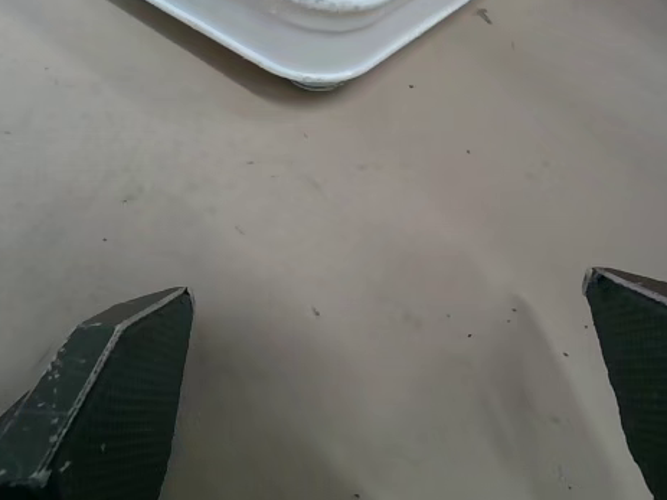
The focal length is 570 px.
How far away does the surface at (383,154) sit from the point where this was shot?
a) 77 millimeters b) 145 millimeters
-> b)
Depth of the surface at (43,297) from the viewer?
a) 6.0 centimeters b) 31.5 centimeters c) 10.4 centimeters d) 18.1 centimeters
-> c)
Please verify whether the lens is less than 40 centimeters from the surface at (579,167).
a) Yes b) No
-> a)
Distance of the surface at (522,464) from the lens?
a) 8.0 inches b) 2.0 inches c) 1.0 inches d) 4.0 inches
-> d)
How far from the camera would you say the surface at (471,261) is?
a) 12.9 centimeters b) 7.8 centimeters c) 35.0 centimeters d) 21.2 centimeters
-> a)
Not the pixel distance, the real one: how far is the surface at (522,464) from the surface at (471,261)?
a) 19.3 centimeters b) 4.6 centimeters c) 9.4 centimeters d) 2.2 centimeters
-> b)
